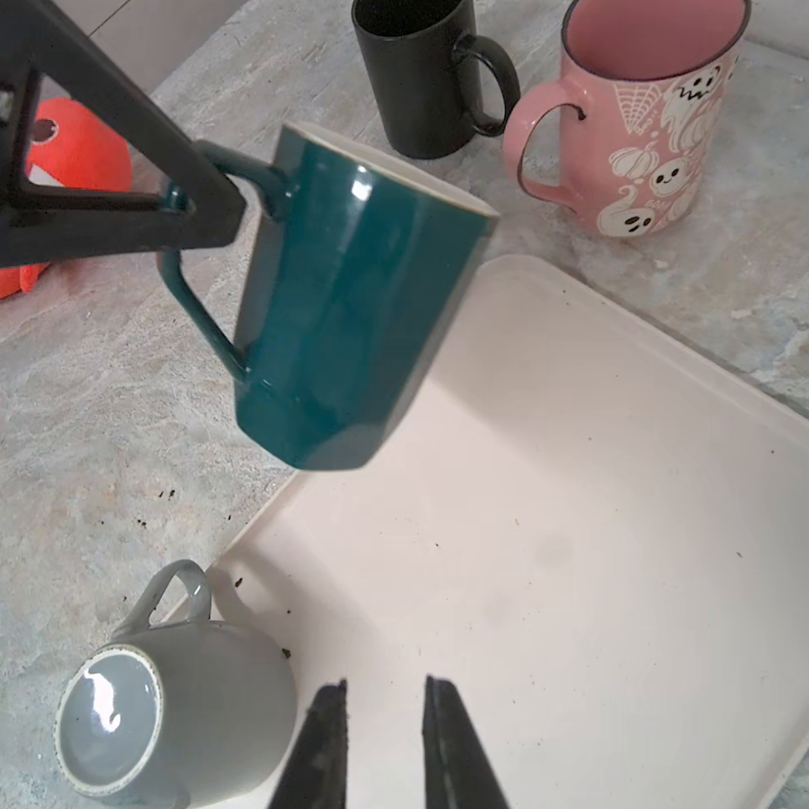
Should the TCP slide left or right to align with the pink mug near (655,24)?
right

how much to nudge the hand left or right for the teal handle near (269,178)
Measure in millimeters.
41 mm to the left

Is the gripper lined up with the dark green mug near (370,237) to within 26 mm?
no

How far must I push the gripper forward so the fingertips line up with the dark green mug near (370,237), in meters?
~0.12 m

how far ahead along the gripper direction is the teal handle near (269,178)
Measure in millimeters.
~134 mm

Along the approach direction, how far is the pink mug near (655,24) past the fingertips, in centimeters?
~31 cm

